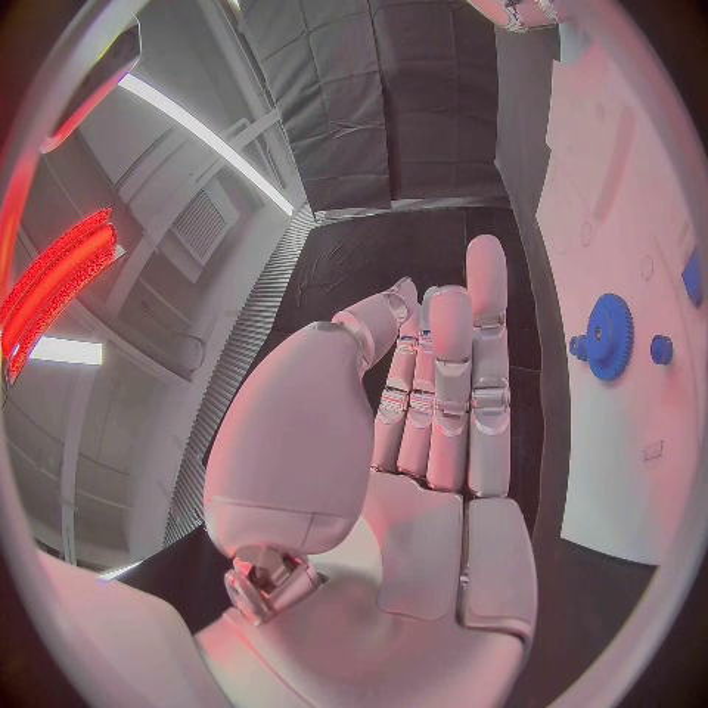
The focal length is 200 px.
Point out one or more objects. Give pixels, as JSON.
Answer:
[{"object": "blue gear", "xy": [605, 316]}]

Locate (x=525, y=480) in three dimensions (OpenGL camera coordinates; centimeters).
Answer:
(60.0, -35.7, -52.1)

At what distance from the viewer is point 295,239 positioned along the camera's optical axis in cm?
158.0

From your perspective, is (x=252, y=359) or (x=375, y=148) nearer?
(x=375, y=148)

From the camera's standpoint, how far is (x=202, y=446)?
1166 millimetres

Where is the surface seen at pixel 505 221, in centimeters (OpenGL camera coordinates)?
(87.3, 63.9, -91.0)

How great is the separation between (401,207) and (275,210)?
157.6 cm

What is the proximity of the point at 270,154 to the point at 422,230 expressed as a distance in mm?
2421

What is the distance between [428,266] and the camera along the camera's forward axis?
97.7cm

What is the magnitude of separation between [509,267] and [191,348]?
8.273ft

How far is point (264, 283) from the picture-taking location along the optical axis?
5.015ft

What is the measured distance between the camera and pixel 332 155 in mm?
989

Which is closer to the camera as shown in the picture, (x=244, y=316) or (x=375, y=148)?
(x=375, y=148)

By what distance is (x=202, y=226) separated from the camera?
1.531 m

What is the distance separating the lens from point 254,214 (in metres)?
2.046

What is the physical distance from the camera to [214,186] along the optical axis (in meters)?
1.521

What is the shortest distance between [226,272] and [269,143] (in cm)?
159.0

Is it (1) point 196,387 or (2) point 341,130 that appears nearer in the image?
(2) point 341,130
